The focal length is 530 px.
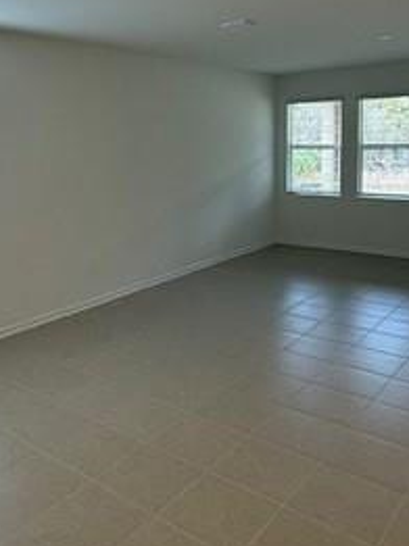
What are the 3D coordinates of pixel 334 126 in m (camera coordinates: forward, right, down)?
(7.32, 1.77, -2.10)

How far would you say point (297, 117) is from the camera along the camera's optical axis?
7.66 m

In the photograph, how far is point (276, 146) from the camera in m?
7.79

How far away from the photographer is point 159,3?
3.40m

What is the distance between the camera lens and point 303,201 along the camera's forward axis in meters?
7.78

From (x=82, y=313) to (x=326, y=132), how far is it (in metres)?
4.45

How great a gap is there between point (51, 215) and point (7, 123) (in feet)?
3.00

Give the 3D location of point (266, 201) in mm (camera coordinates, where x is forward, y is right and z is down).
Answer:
(7831, 868, -1130)

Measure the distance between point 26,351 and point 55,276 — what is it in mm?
891

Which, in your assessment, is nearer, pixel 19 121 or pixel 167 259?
pixel 19 121

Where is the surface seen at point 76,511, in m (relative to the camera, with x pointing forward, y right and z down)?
(2.41, -0.58, 1.02)

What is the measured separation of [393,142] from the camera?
272 inches

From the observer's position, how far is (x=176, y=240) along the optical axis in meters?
6.24

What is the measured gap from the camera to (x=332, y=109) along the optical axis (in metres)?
7.29

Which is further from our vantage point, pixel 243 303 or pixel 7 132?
pixel 243 303

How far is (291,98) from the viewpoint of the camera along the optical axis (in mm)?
7516

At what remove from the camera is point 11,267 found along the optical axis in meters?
4.37

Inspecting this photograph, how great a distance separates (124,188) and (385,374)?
9.89 feet

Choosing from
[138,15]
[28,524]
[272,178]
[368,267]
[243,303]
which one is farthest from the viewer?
[272,178]

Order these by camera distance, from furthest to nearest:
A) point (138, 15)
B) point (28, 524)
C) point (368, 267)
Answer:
point (368, 267) → point (138, 15) → point (28, 524)

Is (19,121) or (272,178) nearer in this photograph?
(19,121)

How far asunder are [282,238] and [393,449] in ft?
17.7

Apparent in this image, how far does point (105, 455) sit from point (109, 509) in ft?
1.34
